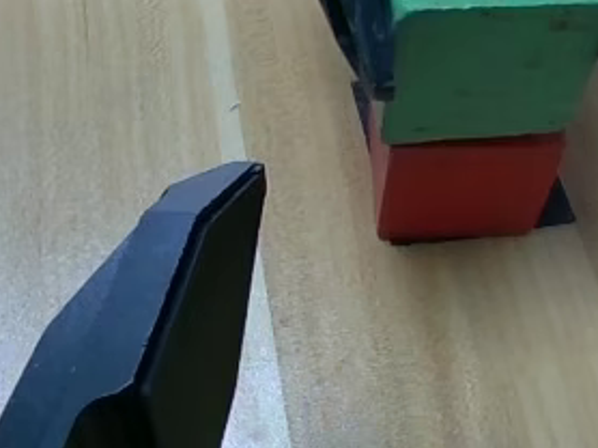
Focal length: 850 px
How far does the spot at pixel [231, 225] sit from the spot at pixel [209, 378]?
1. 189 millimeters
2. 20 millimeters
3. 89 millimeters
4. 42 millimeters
2
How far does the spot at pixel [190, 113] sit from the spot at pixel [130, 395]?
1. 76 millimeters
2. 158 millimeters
2
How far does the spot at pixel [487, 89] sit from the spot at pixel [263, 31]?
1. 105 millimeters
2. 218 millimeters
1
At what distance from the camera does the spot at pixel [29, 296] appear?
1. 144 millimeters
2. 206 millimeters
2
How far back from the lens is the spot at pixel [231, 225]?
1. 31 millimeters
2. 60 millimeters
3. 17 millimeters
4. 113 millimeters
4
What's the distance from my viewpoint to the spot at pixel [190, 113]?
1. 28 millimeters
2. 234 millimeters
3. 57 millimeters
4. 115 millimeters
2
